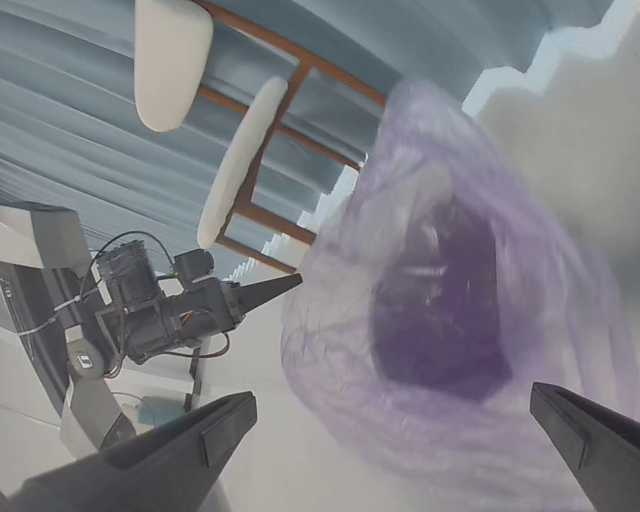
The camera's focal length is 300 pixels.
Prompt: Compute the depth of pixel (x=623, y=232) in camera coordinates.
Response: around 26.5 cm

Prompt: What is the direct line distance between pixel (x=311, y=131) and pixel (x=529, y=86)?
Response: around 63.5 cm

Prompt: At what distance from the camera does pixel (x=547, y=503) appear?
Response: around 25.1 cm

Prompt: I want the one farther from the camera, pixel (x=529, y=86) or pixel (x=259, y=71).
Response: pixel (x=259, y=71)

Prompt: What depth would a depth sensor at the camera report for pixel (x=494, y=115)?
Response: around 54.1 cm

